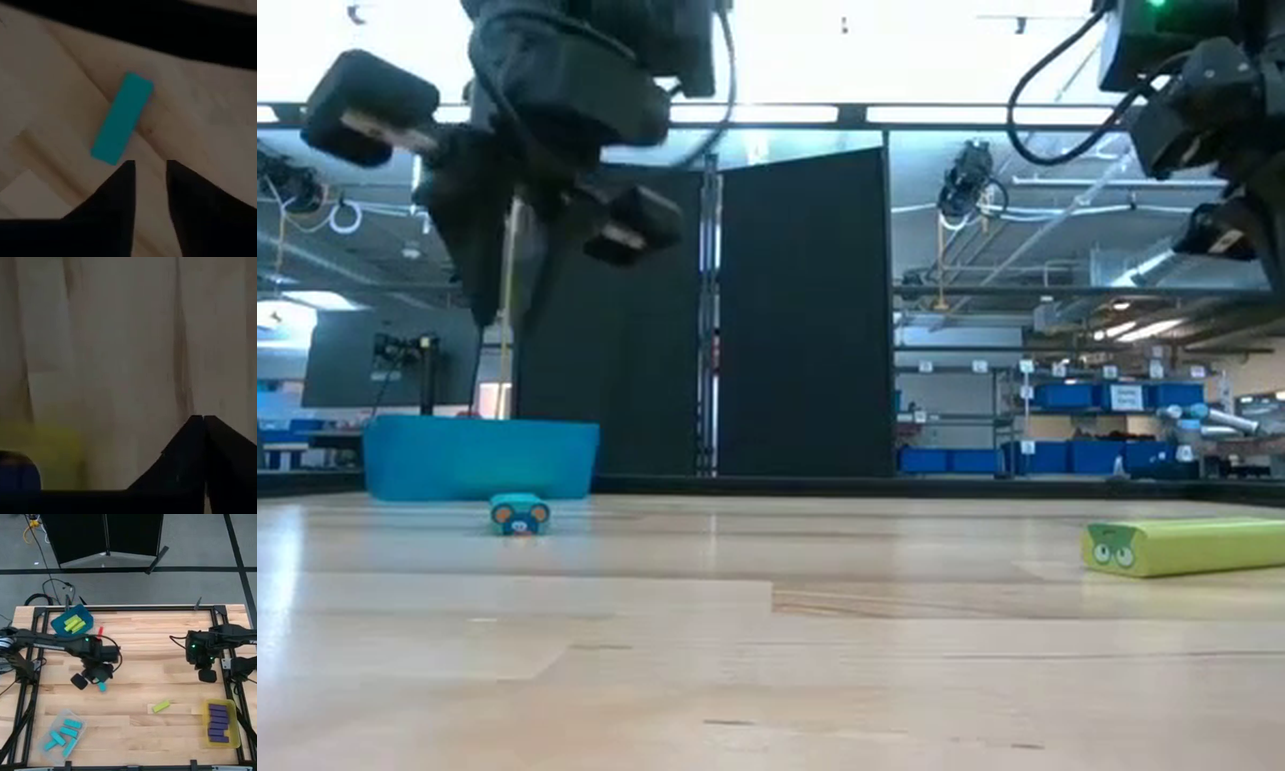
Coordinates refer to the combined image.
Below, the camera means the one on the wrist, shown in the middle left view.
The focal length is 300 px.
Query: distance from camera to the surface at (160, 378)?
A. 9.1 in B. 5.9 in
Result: A
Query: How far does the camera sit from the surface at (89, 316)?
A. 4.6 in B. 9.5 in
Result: B
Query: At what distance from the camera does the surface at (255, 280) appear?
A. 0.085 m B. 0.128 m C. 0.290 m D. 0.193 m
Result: D
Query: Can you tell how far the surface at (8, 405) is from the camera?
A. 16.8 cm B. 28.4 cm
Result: B
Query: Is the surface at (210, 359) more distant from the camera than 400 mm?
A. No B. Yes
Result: A
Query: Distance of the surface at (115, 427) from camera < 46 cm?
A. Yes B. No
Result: A
